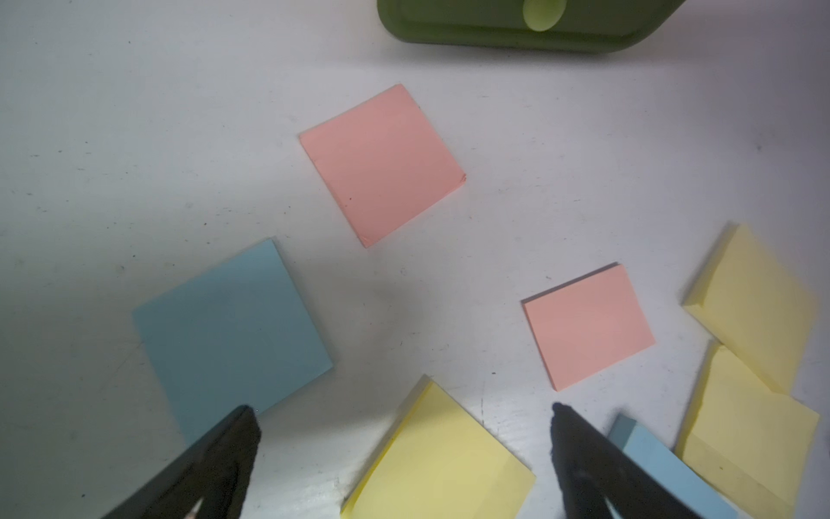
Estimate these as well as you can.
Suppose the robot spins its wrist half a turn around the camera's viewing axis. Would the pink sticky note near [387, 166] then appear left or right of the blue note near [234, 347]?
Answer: Left.
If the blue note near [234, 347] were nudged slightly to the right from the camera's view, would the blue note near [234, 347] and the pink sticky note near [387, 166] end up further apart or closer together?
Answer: Closer together.
